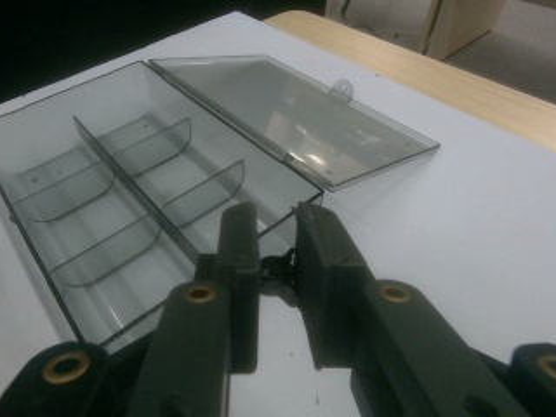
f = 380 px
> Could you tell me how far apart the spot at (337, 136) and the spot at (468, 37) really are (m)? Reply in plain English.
A string stretched from the spot at (337, 136) to the spot at (468, 37) would measure 1.767 m.
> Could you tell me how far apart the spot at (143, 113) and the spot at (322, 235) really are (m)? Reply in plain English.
A string stretched from the spot at (143, 113) to the spot at (322, 235) would measure 0.254 m.
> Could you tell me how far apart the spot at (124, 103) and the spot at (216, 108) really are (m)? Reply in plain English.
A string stretched from the spot at (124, 103) to the spot at (216, 108) would measure 0.097 m.
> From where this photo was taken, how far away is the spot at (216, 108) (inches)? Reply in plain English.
The spot at (216, 108) appears at a camera distance of 9.2 in.
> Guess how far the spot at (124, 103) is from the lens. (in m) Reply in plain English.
The spot at (124, 103) lies at roughly 0.283 m from the camera.
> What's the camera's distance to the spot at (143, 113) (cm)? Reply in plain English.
The range from the camera to the spot at (143, 113) is 29.6 cm.
